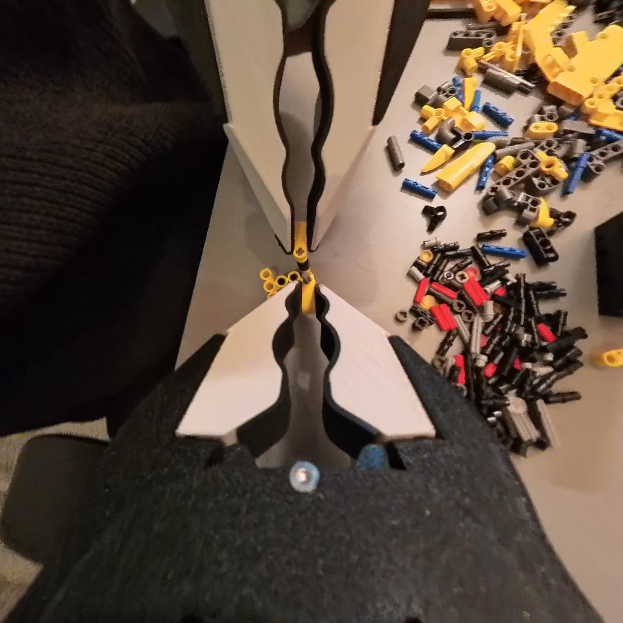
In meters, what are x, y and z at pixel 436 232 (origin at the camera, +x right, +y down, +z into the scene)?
(0.083, -0.052, 0.173)

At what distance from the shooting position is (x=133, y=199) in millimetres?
168

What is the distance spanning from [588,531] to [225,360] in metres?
0.194

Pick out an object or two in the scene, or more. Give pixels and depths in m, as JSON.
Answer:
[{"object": "black pin", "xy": [302, 264], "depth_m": 0.159}, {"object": "black block", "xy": [610, 269], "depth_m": 0.147}]

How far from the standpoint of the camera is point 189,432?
64 mm

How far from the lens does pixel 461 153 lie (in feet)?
0.597

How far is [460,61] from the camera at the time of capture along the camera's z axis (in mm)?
195

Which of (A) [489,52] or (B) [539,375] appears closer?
(B) [539,375]

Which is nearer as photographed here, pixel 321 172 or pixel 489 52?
pixel 321 172

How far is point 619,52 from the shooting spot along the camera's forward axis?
167mm

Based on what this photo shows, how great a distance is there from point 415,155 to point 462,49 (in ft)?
0.330

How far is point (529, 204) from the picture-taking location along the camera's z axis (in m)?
0.161

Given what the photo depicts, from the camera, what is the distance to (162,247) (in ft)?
0.635

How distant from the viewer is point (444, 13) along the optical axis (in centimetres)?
20.7

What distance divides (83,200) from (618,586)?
1.055 feet

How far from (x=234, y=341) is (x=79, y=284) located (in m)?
0.137

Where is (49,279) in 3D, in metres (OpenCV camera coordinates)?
(-0.141, -0.017, 0.140)

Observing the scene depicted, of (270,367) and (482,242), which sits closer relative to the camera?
(270,367)
